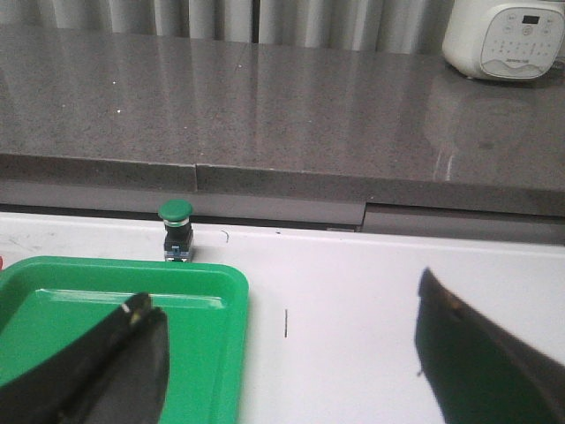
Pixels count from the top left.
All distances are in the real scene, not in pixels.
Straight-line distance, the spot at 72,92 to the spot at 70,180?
Approx. 23.6 cm.

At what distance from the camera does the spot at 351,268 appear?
Approx. 54.8 cm.

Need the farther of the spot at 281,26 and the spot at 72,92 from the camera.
The spot at 281,26.

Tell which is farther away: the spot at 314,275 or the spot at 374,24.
The spot at 374,24.

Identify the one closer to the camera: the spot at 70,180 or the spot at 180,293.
The spot at 180,293.

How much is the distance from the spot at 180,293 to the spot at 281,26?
Approx. 82.3 cm.

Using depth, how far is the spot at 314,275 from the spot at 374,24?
Approx. 79.7 cm.

